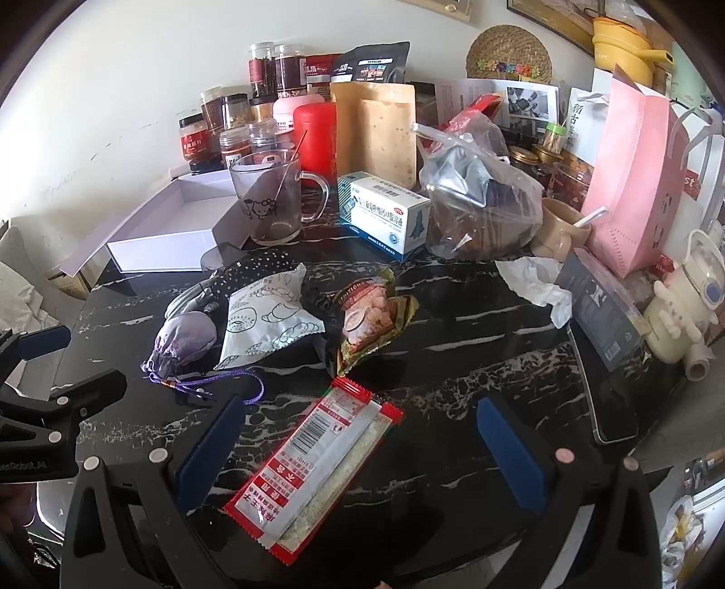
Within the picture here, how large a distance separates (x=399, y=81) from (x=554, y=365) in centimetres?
44.0

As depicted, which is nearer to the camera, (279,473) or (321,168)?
(279,473)

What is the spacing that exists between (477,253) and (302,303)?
21.8cm

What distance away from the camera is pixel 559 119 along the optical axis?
36.1 centimetres

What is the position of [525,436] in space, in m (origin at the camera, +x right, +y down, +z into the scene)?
(0.054, 0.040, 0.073)

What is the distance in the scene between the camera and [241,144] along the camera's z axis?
1.354 ft

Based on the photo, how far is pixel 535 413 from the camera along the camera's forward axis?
0.192 m

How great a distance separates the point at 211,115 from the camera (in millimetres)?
439

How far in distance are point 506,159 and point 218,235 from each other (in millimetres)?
345

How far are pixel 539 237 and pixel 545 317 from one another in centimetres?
12.3

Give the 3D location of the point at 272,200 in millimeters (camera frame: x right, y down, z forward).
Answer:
(-99, -128, 289)

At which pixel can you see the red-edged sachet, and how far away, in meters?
(312, 471), 0.161 meters

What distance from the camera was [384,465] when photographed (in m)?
0.174

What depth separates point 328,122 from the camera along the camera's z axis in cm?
36.8

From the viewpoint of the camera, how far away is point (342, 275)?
0.998 ft

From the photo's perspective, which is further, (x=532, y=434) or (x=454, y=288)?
(x=454, y=288)

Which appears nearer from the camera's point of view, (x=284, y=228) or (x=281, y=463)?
(x=281, y=463)

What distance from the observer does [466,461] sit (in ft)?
0.565

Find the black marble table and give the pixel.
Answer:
(475, 376)
